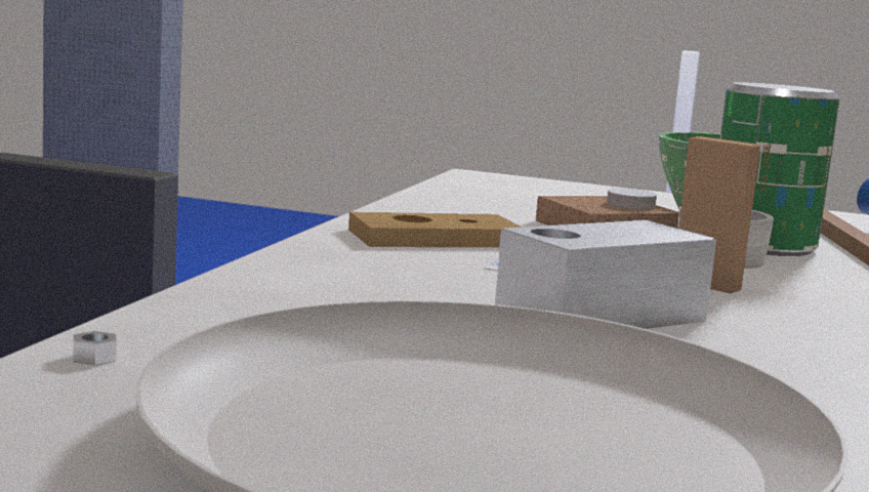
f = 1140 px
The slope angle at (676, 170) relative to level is 70 deg.
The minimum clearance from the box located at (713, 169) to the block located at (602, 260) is 5.4 cm.
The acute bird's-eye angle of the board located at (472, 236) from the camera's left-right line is 18 deg.
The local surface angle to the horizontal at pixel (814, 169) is 90 deg.
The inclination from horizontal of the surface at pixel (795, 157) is 90 deg.
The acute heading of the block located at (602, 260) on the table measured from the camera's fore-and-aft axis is 55 deg.
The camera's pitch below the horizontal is 12 deg.
